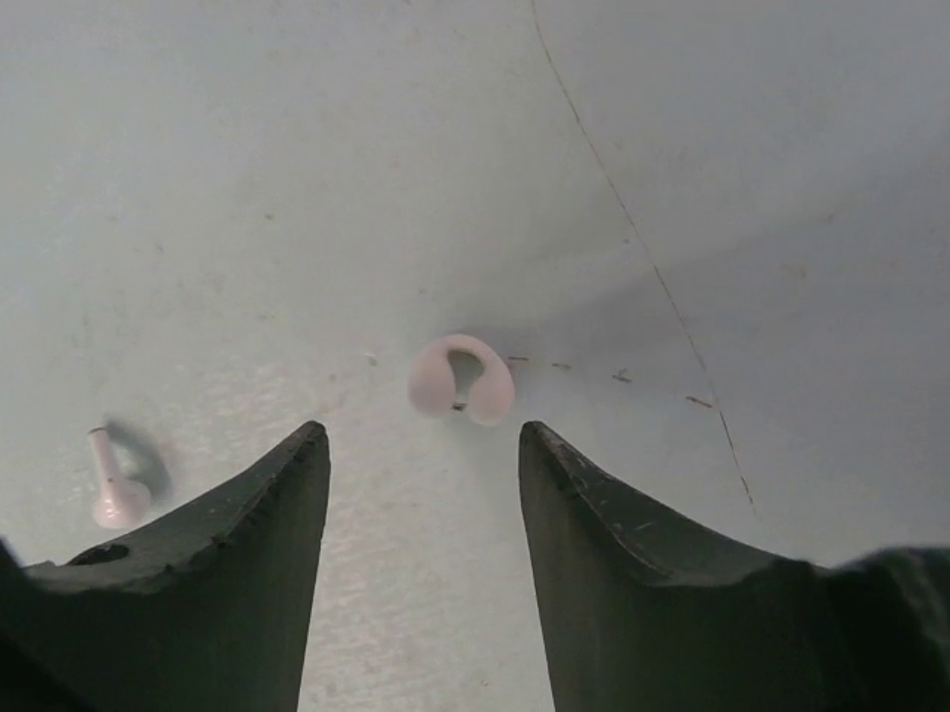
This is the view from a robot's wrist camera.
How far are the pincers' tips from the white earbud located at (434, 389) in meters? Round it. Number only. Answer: 0.03
